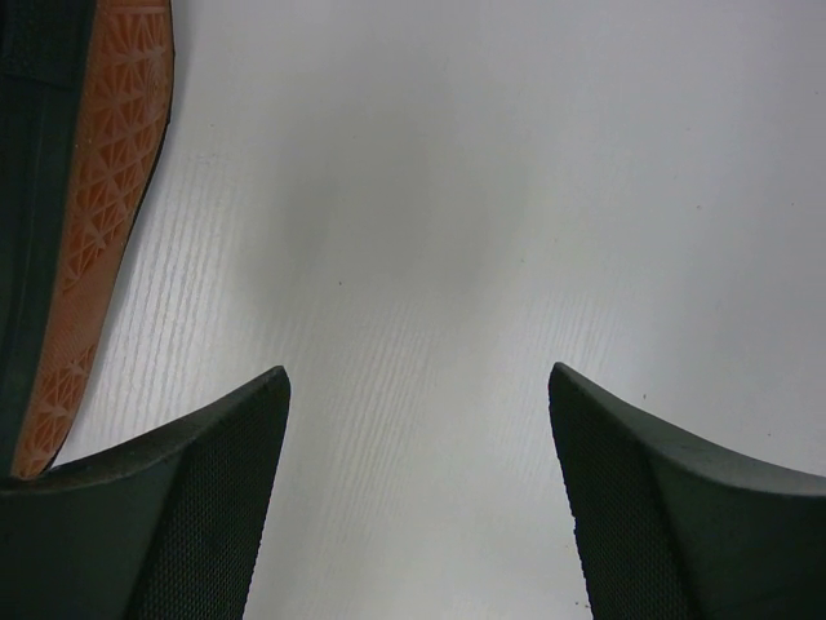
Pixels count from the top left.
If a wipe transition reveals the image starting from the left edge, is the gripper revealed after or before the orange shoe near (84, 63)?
after
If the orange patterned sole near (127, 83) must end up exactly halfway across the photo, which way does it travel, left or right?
right
